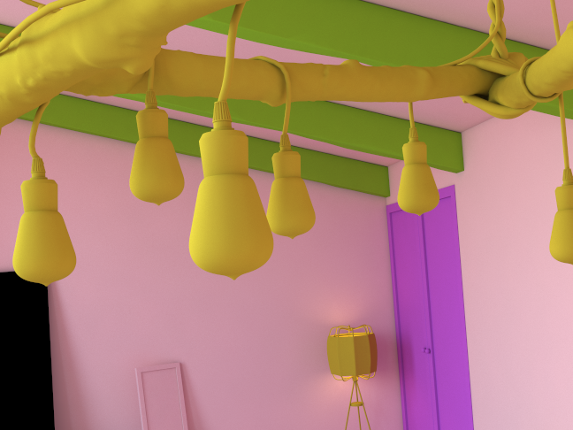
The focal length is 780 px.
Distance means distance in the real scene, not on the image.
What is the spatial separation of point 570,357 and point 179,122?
13.4ft

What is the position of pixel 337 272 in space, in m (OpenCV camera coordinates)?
(0.48, 0.55, 7.40)

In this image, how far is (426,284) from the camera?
6583 mm

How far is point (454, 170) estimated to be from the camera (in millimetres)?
5767

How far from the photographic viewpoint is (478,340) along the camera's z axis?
5607mm

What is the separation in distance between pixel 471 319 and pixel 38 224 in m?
4.82

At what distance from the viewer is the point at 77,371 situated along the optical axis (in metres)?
6.90

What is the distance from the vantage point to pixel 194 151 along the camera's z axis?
7.12 meters

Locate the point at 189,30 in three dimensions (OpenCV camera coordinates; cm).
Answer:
(-56, -107, 464)

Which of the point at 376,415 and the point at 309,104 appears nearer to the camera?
the point at 309,104

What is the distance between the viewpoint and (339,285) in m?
7.39

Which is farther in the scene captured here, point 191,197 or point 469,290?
point 191,197

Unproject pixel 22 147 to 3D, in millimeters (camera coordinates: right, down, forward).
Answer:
(-2315, -589, 6982)

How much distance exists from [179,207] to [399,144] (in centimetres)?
239

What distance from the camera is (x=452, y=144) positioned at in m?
5.72

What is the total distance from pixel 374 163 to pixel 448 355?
2.04 meters

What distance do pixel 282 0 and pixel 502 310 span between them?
2.68m

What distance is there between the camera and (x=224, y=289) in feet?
23.6

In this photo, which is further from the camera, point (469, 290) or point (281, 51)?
point (469, 290)

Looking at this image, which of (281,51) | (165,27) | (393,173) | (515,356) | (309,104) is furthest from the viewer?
(393,173)

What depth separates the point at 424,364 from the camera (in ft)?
22.2

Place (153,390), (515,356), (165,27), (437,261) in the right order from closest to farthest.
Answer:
(165,27), (515,356), (437,261), (153,390)

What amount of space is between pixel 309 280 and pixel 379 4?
12.9ft
